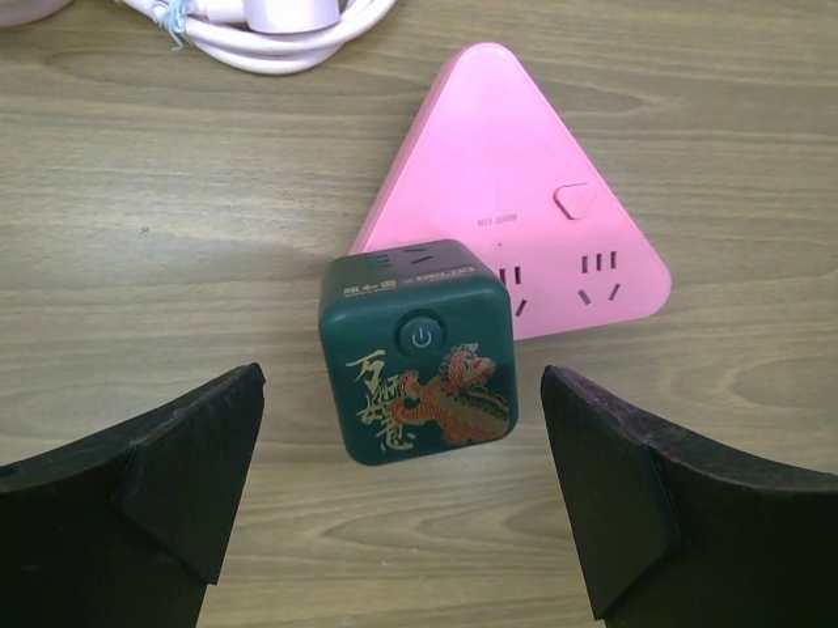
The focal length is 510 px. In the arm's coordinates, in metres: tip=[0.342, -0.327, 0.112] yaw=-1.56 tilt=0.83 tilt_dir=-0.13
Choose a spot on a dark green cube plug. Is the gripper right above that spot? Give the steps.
Dark green cube plug: at (414, 321)
Spot straight below the gripper: (402, 376)
Gap right in the image ~ 0.003 m
Gap up in the image ~ 0.016 m
Image right, in the arm's axes = (cos(yaw), sin(yaw)) = (cos(-1.56), sin(-1.56)) = (0.011, -1.000)
Image up, in the arm's axes = (-sin(yaw), cos(yaw)) = (1.000, 0.011)
Move = gap right * image right + gap up * image up = 0.003 * (0.011, -1.000) + 0.016 * (1.000, 0.011) = (0.016, -0.003) m
New position = tip + move = (0.342, -0.327) + (0.016, -0.003) = (0.358, -0.330) m
Distance to move = sqrt(0.016**2 + (-0.003)**2) = 0.016 m
Lined up (within 0.02 m)? 0.016 < 0.02, so yes
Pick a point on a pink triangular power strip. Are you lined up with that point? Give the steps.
Pink triangular power strip: at (490, 173)
Spot straight below the gripper: (402, 376)
Gap right in the image ~ 0.040 m
Gap up in the image ~ 0.069 m
Image right, in the arm's axes = (cos(yaw), sin(yaw)) = (cos(-1.56), sin(-1.56)) = (0.011, -1.000)
Image up, in the arm's axes = (-sin(yaw), cos(yaw)) = (1.000, 0.011)
Move = gap right * image right + gap up * image up = 0.040 * (0.011, -1.000) + 0.069 * (1.000, 0.011) = (0.069, -0.039) m
New position = tip + move = (0.342, -0.327) + (0.069, -0.039) = (0.411, -0.366) m
Distance to move = sqrt(0.069**2 + (-0.039)**2) = 0.079 m
Lined up (within 0.02 m)? 0.079 >= 0.02, so no
